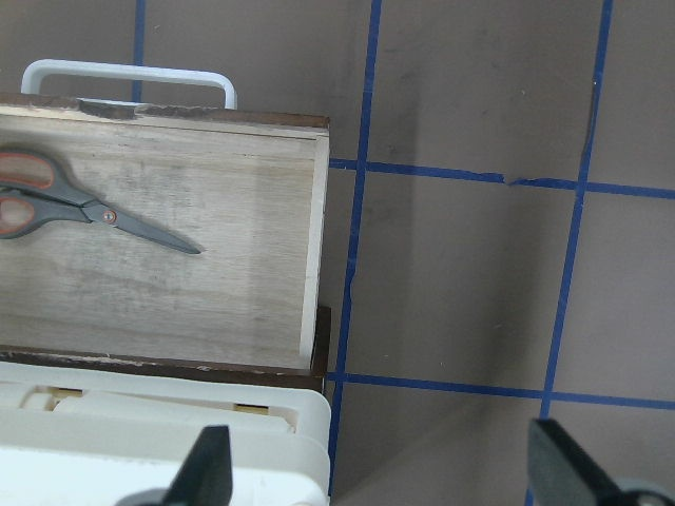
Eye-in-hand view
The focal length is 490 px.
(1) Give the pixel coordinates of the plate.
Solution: This photo doesn't show any plate.
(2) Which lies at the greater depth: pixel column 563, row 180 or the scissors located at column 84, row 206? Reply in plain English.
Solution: Looking at pixel column 563, row 180 and the scissors located at column 84, row 206, the one further back is pixel column 563, row 180.
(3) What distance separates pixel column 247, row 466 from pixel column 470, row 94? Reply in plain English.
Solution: The direct distance between pixel column 247, row 466 and pixel column 470, row 94 works out to 41.5cm.
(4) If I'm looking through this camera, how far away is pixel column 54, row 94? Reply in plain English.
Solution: The depth at pixel column 54, row 94 is 51.0cm.
